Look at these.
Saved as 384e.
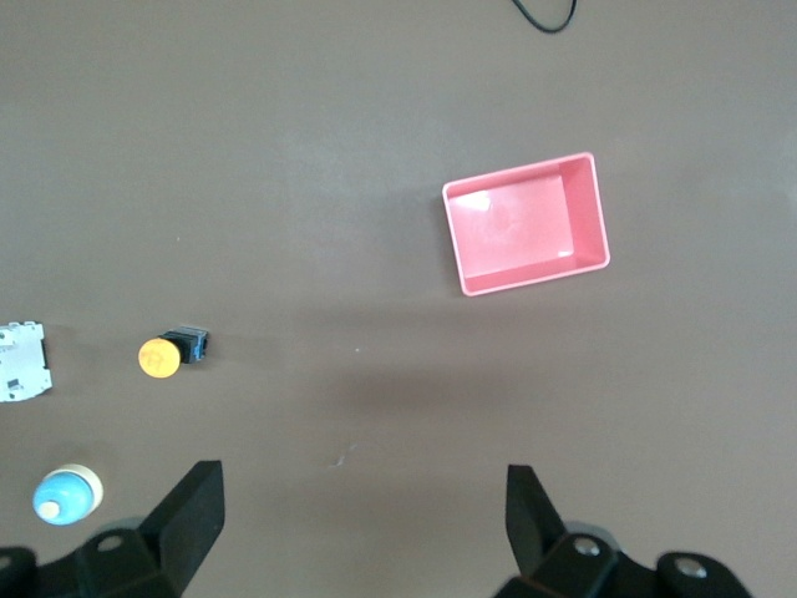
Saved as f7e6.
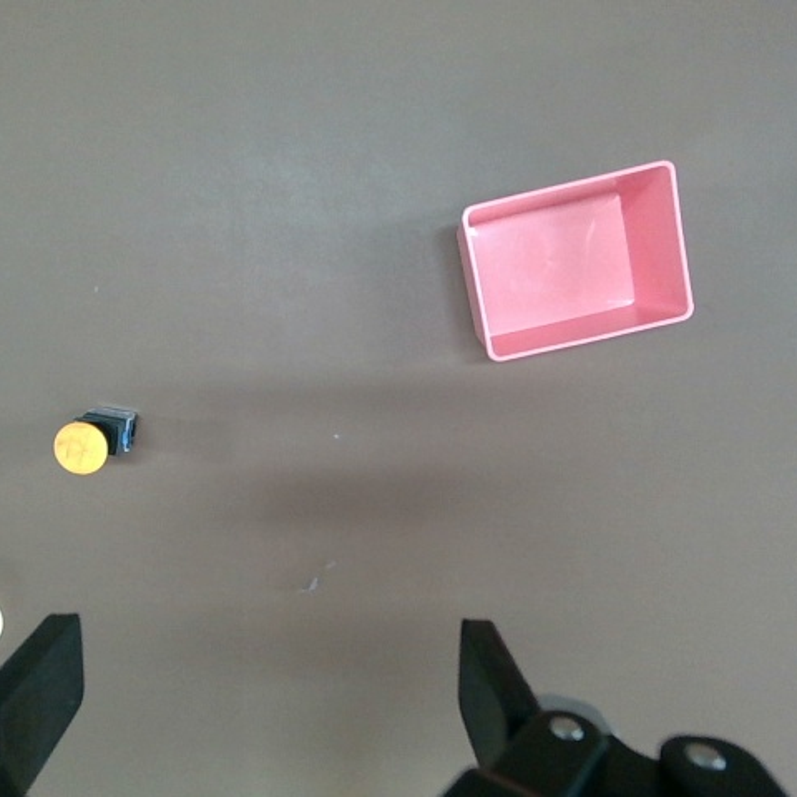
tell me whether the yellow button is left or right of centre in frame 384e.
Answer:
left
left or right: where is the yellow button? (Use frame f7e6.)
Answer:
left
